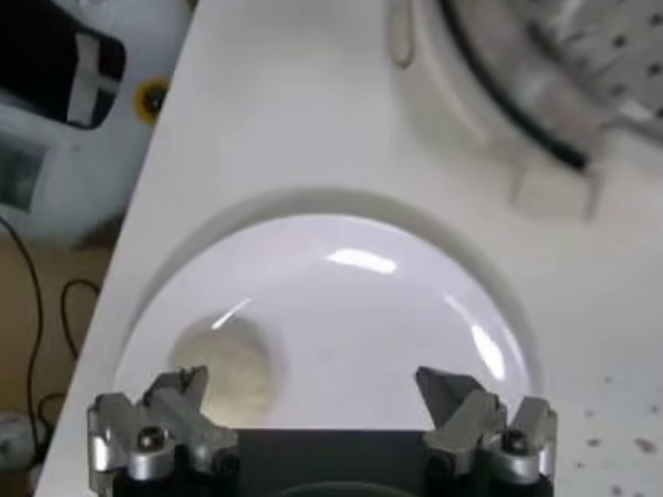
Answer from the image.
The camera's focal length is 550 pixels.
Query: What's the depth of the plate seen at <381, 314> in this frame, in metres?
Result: 0.432 meters
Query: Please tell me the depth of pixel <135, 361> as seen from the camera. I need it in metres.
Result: 0.399 meters
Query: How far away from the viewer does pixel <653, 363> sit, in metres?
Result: 0.461 meters
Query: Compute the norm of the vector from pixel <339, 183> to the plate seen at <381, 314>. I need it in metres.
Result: 0.109 meters
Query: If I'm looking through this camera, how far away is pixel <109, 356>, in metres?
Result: 0.417 meters
